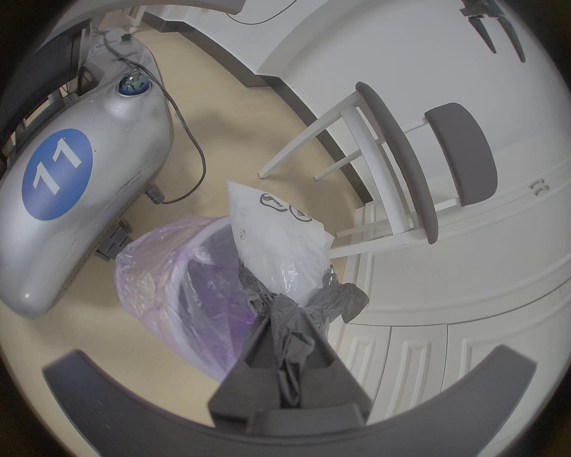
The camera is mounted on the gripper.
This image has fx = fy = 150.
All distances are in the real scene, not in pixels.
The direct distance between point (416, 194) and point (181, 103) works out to 77.1 cm.
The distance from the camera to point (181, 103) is 40.5 cm.
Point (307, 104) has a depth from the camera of 91.5 cm.
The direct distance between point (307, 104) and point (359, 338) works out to 136.4 cm.
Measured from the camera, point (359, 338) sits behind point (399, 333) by 8.5 cm.
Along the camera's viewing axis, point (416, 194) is 22.6 cm out.
